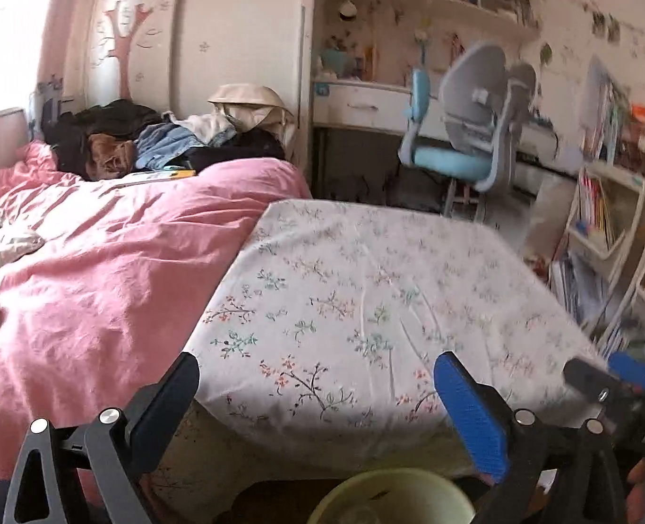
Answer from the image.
(1) I need to know which is nearer the camera, point (245,303) or point (414,386). Reply in plain English.
Solution: Looking at point (245,303) and point (414,386), the camera sits closer to point (414,386).
(2) When you look at this photo, can you tell me which of the two, point (534,377) or the pale yellow-green trash bin at (439,485), is positioned farther away from the camera that took it? Reply in plain English.
Solution: Looking at point (534,377) and the pale yellow-green trash bin at (439,485), the one further back is the pale yellow-green trash bin at (439,485).
(3) how far is it the pale yellow-green trash bin at (439,485) to the pink duvet at (95,268)
Reply in plain English.
Solution: The direct distance between the pale yellow-green trash bin at (439,485) and the pink duvet at (95,268) works out to 52.4 cm.
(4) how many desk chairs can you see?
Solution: just one
(5) Determine whether the pink duvet at (95,268) is located at a distance greater than 20 cm from the camera. (Y/N)
Solution: Y
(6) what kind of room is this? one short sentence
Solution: it's a lived-in bedroom with a study area at the back.
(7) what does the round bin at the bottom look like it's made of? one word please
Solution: plastic
